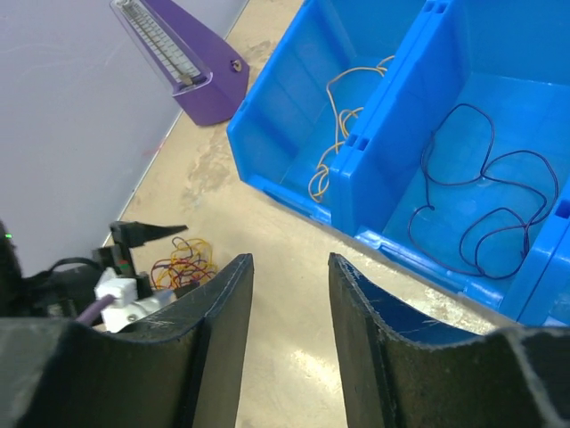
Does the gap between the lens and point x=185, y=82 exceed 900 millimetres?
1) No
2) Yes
1
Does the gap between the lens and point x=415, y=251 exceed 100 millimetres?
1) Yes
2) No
1
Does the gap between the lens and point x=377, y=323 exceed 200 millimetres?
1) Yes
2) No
2
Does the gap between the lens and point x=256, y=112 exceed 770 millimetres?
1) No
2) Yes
1
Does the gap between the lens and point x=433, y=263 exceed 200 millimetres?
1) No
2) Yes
2
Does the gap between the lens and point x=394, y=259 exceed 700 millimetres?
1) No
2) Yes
1
